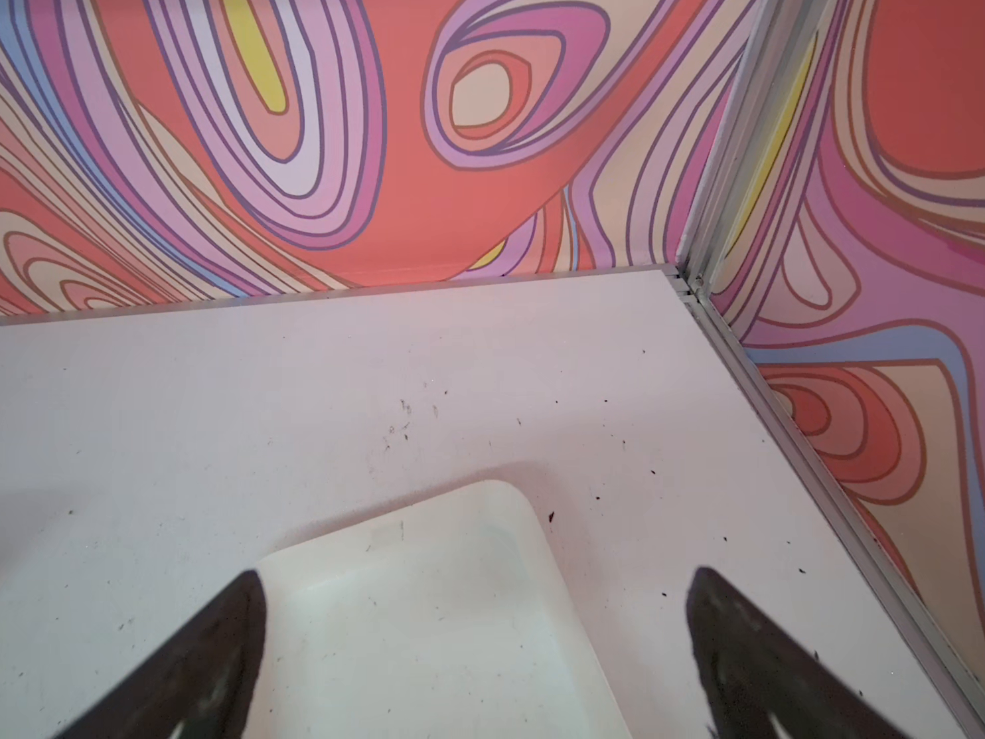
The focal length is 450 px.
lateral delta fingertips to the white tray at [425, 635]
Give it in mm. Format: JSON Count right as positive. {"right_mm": -26}
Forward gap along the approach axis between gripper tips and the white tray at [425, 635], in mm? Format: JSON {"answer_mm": 109}
